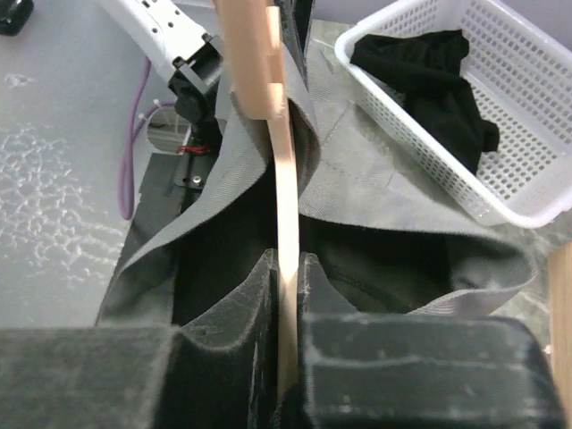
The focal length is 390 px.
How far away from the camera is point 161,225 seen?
20.21 inches

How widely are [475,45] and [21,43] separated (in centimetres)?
73.4

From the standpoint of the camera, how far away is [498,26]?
54.8cm

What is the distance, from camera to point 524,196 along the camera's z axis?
515mm

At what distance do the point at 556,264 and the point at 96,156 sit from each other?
63.4 centimetres

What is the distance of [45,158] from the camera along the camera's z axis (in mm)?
563

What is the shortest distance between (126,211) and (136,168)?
6.6cm

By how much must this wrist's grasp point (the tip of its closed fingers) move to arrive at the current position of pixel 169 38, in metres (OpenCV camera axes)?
(-0.130, -0.208, 0.276)

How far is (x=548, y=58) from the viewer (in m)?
0.51

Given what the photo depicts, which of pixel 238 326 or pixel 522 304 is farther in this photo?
pixel 522 304

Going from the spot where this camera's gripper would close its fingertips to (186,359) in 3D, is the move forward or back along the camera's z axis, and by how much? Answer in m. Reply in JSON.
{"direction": "back", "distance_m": 0.114}

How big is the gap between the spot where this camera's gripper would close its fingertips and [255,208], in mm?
69

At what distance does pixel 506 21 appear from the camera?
0.54 m

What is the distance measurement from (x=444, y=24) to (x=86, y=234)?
61.0 cm

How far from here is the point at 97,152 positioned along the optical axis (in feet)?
1.85

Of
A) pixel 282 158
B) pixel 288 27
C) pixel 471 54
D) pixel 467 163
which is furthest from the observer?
pixel 471 54

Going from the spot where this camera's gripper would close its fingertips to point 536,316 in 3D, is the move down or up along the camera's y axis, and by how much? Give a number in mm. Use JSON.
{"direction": "down", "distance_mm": 109}

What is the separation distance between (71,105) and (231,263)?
1.716 ft

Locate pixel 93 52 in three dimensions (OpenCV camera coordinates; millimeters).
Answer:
(-312, -263, 644)

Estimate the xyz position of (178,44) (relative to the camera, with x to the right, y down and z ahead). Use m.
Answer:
(-0.117, -0.186, 0.429)

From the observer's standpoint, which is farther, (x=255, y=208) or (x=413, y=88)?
(x=413, y=88)

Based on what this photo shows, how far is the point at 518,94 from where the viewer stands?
566 millimetres

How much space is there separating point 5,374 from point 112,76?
26.77 inches

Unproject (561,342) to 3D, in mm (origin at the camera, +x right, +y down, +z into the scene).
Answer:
(320, 149, 428)

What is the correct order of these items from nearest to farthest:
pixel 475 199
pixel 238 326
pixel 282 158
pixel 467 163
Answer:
1. pixel 238 326
2. pixel 282 158
3. pixel 475 199
4. pixel 467 163

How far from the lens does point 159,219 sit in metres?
0.52
